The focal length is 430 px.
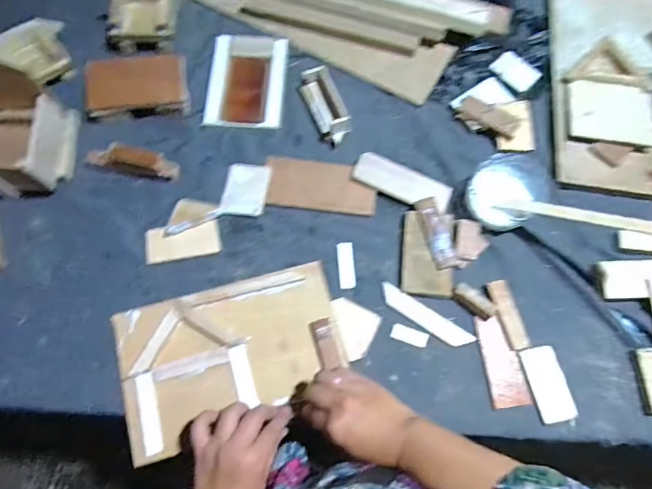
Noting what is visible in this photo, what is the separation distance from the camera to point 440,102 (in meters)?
0.63

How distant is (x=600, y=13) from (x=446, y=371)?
61.7 cm

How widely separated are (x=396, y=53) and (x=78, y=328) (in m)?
0.58

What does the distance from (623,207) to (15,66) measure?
0.78 m

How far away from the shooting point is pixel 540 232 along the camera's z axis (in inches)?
22.32

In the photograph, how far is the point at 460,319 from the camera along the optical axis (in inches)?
20.59

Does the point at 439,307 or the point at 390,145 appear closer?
the point at 439,307

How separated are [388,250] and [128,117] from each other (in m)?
0.40

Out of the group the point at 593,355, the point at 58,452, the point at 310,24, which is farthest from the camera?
the point at 58,452

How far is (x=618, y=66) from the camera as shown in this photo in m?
0.64

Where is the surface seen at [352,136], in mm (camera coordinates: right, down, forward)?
(38, -154, 610)

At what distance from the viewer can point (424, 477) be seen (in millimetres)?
371

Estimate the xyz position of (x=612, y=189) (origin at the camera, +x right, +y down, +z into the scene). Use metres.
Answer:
(0.385, -0.073, 0.577)

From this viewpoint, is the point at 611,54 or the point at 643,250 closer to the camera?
the point at 643,250

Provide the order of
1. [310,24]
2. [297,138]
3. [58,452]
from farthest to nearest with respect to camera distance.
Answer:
[58,452] → [310,24] → [297,138]

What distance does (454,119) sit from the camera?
620 mm

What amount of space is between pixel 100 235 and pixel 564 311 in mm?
596

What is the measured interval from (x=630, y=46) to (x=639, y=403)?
1.701 feet

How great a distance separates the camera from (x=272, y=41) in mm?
651

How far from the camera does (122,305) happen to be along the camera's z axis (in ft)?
1.74

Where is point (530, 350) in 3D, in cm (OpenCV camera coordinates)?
(24.4, 12.7, 51.3)

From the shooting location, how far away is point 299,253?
0.56 meters
